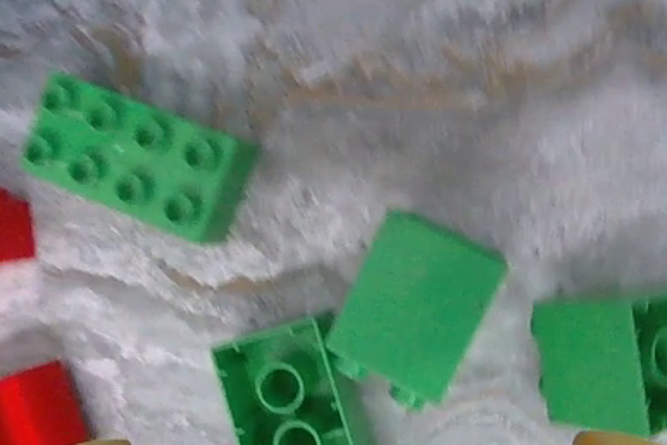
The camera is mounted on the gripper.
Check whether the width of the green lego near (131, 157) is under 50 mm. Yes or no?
yes
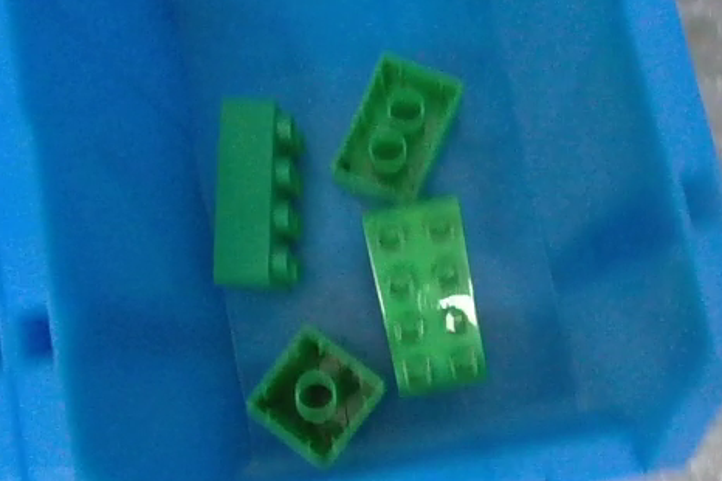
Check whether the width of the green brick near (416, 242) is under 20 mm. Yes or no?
no
